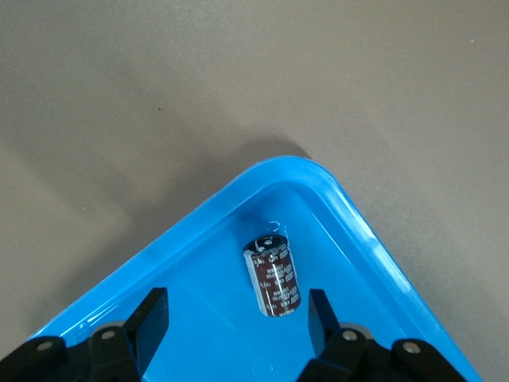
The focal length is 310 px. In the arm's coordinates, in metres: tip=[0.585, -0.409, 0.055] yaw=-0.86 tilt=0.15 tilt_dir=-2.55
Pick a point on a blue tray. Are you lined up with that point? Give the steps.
Blue tray: pixel (219, 338)
Where the gripper would land: (244, 261)
Error right in the image ≈ -0.021 m
Error up in the image ≈ -0.067 m
Image right, in the arm's axes = (cos(yaw), sin(yaw)) = (cos(-0.86), sin(-0.86)) = (0.652, -0.758)
Image up, in the arm's axes = (-sin(yaw), cos(yaw)) = (0.758, 0.652)
Move = error right × image right + error up × image up = -0.021 × (0.652, -0.758) + (-0.067) × (0.758, 0.652) = (-0.064, -0.028) m
Target = tip + move = (0.585, -0.409) + (-0.064, -0.028) = (0.521, -0.437) m
Distance to move = √((-0.064)² + (-0.028)²) = 0.070 m
Lined up (within 0.02 m)? 0.070 ≥ 0.02, so no
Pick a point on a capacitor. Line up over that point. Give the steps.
Capacitor: pixel (267, 255)
Where the gripper would land: (244, 261)
Error right in the image ≈ 0.016 m
Error up in the image ≈ 0.018 m
Image right, in the arm's axes = (cos(yaw), sin(yaw)) = (cos(-0.86), sin(-0.86)) = (0.652, -0.758)
Image up, in the arm's axes = (-sin(yaw), cos(yaw)) = (0.758, 0.652)
Move = error right × image right + error up × image up = 0.016 × (0.652, -0.758) + 0.018 × (0.758, 0.652) = (0.024, 0.000) m
Target = tip + move = (0.585, -0.409) + (0.024, 0.000) = (0.609, -0.409) m
Distance to move = √(0.024² + 0.000²) = 0.024 m
Lined up before moving (within 0.02 m)? 0.024 ≥ 0.02, so no
